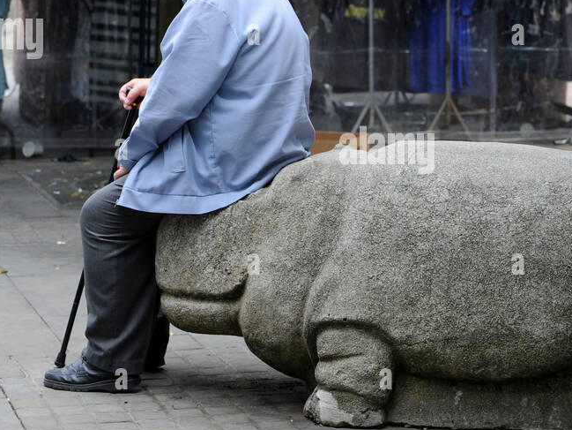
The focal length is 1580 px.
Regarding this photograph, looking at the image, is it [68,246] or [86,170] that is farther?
[86,170]

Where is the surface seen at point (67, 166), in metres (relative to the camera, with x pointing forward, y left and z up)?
(12.04, 1.65, 0.37)

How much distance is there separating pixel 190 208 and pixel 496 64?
7661 mm

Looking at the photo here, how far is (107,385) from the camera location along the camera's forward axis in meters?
6.11

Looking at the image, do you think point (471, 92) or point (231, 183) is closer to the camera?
point (231, 183)

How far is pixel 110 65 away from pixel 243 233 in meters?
7.08

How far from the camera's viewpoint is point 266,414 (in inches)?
229

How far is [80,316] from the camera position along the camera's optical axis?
24.4ft

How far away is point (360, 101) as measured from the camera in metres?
12.9

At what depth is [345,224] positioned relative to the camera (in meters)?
5.50

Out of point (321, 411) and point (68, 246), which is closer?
point (321, 411)

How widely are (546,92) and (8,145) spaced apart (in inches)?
174

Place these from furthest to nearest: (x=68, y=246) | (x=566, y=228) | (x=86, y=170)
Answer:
(x=86, y=170) → (x=68, y=246) → (x=566, y=228)

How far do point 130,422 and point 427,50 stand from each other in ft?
25.2

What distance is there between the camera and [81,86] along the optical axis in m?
12.6

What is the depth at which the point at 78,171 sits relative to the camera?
11735 mm

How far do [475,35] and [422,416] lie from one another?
7691 millimetres

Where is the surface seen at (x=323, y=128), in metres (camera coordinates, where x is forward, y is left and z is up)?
(12.83, -0.30, 0.70)

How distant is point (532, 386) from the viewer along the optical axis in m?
5.54

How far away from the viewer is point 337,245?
5506 mm

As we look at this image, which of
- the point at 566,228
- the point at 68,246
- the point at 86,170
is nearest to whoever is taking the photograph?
the point at 566,228

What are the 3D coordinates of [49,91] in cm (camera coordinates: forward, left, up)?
(1255, 185, 97)

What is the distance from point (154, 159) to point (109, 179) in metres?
5.39
